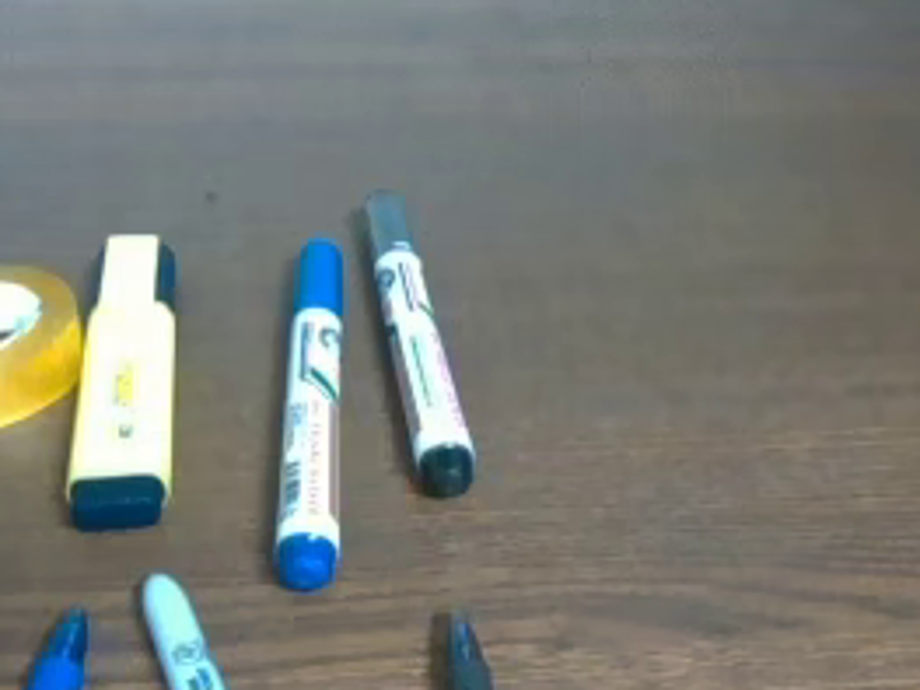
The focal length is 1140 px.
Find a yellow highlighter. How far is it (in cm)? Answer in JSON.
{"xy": [124, 397], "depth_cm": 31.0}
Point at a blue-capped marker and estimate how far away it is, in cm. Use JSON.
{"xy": [320, 285], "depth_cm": 35.6}
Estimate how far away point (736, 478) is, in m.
0.33
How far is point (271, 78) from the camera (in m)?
0.48
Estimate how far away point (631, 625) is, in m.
0.29
